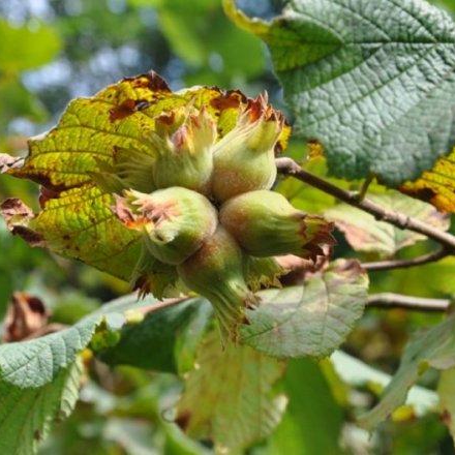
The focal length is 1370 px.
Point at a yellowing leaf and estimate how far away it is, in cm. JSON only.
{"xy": [93, 155], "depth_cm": 38.4}
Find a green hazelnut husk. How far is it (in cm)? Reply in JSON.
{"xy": [220, 280], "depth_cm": 35.1}
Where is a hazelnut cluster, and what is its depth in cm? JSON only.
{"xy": [213, 209], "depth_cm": 35.6}
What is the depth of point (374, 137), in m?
0.340
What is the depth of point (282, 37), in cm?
36.3
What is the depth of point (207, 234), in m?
0.349
